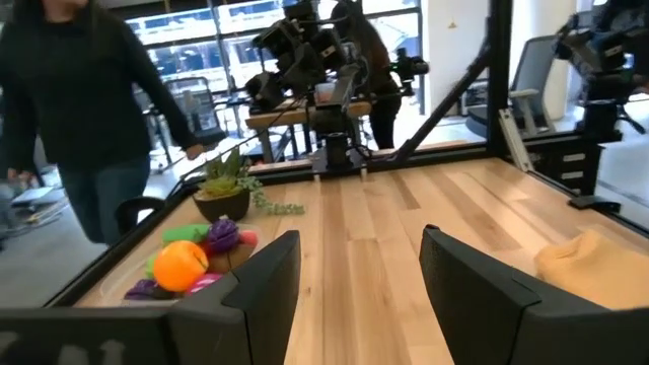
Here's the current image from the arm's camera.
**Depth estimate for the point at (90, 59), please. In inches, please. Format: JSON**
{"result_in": 41.1}

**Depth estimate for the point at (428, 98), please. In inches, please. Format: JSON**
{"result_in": 194.5}

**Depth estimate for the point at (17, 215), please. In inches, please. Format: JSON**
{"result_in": 133.2}

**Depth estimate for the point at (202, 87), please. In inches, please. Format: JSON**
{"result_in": 133.6}

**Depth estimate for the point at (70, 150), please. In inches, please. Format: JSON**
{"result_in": 44.0}

